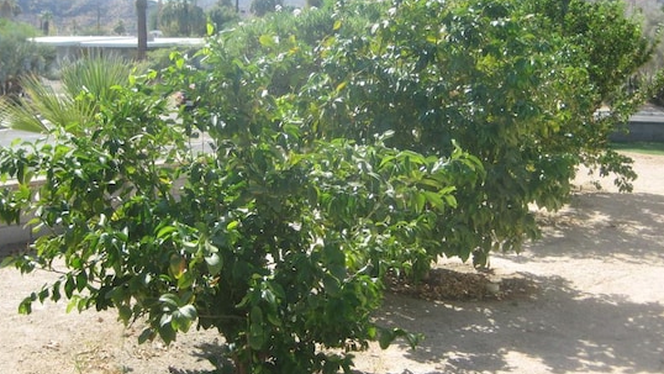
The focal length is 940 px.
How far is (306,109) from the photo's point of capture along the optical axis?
251 inches

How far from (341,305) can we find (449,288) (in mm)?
4101

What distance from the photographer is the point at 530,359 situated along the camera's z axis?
20.5 feet

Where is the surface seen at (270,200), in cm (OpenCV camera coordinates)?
(-29, 7, 453)

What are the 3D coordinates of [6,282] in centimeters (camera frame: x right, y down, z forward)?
(-253, 74, 734)

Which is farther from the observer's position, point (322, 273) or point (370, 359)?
point (370, 359)

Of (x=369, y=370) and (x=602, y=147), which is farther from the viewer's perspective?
(x=602, y=147)

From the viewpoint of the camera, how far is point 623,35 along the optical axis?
41.2ft

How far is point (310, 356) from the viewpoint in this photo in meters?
4.64

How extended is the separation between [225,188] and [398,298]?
349 centimetres

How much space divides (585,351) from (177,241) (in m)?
3.60

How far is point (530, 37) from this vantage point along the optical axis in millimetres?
7108

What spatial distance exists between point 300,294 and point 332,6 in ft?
12.1

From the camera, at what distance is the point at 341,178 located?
14.6 feet

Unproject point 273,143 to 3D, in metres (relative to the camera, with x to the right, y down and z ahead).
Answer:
(-0.29, -0.21, 4.66)

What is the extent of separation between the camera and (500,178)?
700 centimetres

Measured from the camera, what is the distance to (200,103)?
4.99 meters

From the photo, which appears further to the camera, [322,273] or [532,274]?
[532,274]

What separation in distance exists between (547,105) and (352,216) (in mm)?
4231

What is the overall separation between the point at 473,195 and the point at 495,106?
26.7 inches

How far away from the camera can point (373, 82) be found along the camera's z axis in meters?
6.91

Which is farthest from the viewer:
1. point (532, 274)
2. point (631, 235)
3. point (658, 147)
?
point (658, 147)

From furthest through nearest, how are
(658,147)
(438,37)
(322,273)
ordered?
(658,147), (438,37), (322,273)
